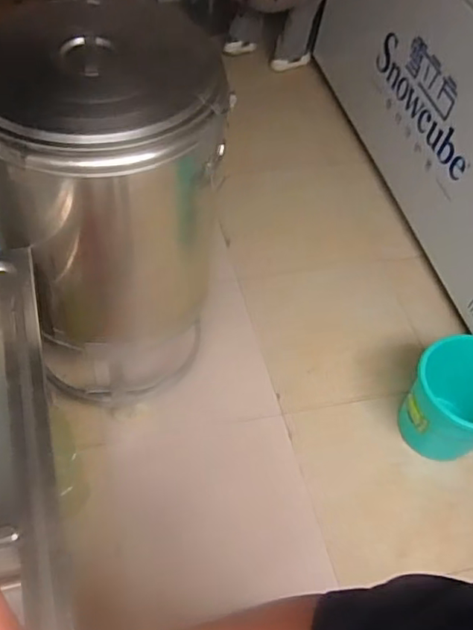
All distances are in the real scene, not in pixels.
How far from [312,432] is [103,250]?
96.3cm

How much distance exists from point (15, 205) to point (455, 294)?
167.8cm

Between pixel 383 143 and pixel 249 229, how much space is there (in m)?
0.682

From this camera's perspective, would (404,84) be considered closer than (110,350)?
No

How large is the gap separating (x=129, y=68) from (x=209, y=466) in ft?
3.935

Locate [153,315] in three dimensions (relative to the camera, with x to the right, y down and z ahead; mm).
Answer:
(-224, 4, 1503)

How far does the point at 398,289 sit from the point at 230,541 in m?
1.214

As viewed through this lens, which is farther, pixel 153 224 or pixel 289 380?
pixel 289 380

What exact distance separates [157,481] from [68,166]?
1.067 m

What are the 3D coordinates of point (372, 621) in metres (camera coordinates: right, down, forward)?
(0.087, 0.198, 0.351)

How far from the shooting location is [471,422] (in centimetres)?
168.9

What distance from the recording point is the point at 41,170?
1.032 m

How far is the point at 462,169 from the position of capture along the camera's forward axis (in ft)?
6.955

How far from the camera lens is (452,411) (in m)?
1.698

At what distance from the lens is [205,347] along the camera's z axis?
1.892 m

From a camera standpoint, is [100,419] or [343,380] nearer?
[100,419]

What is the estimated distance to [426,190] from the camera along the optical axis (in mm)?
2327

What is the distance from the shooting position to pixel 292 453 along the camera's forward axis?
6.032 feet

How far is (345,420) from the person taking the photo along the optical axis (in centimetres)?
187.3

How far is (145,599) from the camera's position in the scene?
5.194 ft

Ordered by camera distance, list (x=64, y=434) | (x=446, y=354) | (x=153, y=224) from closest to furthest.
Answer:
(x=153, y=224) < (x=64, y=434) < (x=446, y=354)

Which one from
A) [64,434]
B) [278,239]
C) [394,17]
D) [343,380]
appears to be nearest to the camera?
[64,434]

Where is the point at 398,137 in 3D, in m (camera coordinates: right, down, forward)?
(0.660, -0.721, 2.481)
